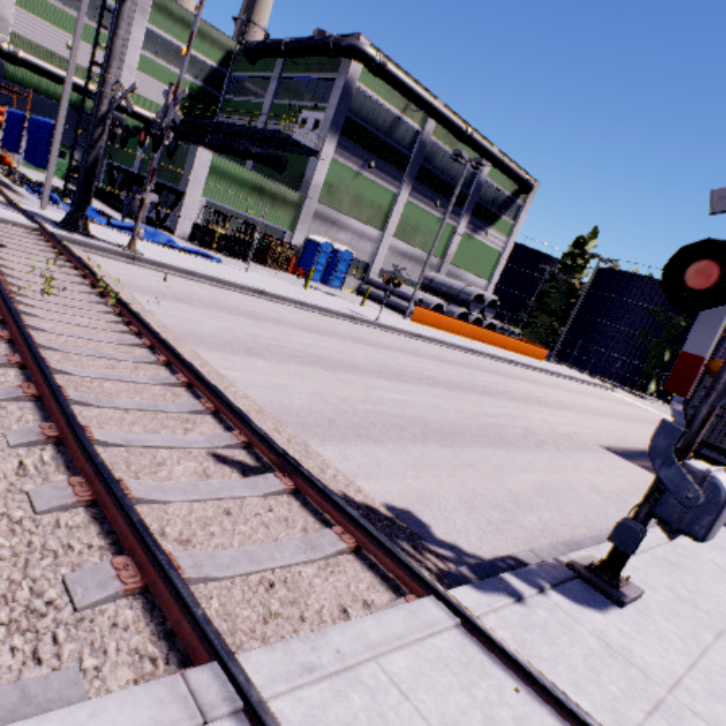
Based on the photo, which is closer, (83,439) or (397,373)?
(83,439)

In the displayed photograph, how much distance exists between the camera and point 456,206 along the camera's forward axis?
45732mm

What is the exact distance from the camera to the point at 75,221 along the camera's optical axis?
53.9ft

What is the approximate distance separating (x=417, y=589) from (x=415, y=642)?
0.72 m

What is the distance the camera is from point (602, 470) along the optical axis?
13.2m

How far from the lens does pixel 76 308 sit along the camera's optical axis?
9.12 meters

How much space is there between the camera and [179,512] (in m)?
4.34

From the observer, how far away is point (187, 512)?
439cm

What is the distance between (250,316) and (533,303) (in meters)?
62.2

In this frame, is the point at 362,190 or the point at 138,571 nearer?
the point at 138,571

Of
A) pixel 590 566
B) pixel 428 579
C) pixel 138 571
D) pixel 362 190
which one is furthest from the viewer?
pixel 362 190

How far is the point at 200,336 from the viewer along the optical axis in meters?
10.9

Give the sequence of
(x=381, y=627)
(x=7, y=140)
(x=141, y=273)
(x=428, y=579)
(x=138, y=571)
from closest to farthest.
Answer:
(x=138, y=571)
(x=381, y=627)
(x=428, y=579)
(x=141, y=273)
(x=7, y=140)

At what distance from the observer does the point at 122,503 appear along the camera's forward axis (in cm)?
374

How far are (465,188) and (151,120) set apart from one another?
84.7 ft

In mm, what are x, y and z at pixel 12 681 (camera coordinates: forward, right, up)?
(2493, -1830, -1662)

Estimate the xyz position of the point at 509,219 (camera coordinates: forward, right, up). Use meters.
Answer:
(51.24, 13.80, 13.36)

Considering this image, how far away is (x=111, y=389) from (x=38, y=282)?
487cm

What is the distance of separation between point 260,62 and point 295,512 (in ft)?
148

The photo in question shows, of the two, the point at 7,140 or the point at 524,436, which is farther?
the point at 7,140

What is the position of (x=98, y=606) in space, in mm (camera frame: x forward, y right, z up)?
(3065, -1665, -1535)

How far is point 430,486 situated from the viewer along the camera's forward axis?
755 cm

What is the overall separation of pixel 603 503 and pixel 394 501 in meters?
5.83
